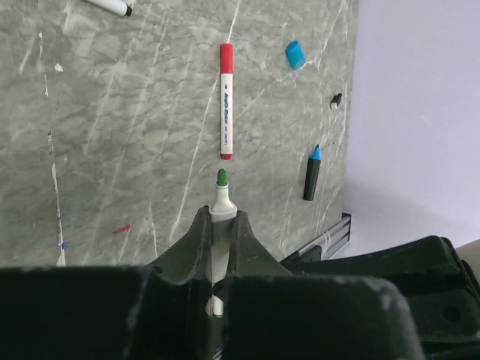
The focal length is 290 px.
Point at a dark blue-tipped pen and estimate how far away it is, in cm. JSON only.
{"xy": [316, 157], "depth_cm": 50.8}
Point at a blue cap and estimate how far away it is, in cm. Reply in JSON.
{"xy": [294, 52], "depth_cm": 40.9}
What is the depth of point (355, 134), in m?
0.698
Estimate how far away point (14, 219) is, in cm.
18.8
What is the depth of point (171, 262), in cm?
8.2
